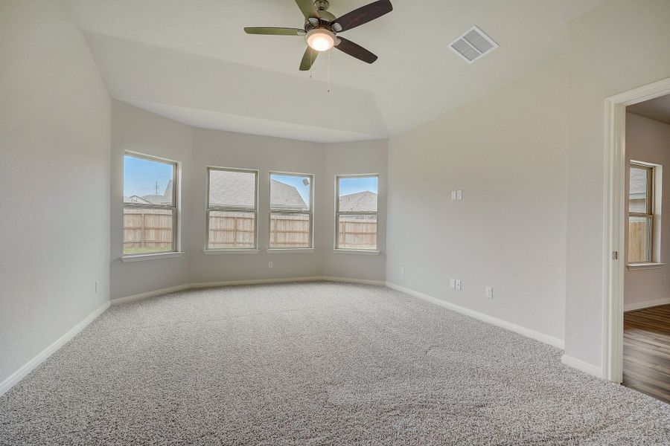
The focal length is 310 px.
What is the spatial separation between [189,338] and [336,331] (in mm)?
1408

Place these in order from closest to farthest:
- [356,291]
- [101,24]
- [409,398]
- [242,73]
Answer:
[409,398] → [101,24] → [242,73] → [356,291]

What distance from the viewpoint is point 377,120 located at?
493 cm

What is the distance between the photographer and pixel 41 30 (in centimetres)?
233

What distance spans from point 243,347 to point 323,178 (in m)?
3.78

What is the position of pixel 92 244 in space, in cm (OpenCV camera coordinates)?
(-266, 24, 336)

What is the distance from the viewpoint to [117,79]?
3.58 meters

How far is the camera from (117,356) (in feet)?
8.21

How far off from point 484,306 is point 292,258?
131 inches

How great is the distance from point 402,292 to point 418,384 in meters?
2.90

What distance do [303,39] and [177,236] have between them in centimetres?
347

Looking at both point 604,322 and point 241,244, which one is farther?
point 241,244

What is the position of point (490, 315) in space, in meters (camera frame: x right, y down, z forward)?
(1.78, 1.06, 3.50)

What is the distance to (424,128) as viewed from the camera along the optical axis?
4.58m

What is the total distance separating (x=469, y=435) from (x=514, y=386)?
28.3 inches

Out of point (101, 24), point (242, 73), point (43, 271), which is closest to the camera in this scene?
point (43, 271)

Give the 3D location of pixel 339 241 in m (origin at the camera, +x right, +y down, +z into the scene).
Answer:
(0.09, 0.36, 5.85)

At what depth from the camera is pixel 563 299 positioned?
9.15 feet

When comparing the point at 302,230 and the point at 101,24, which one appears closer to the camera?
the point at 101,24

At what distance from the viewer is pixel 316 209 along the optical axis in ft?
19.2

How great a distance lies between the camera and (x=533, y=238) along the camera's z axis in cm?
305

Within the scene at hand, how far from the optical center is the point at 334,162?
5805mm

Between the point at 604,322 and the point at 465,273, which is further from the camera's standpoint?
the point at 465,273
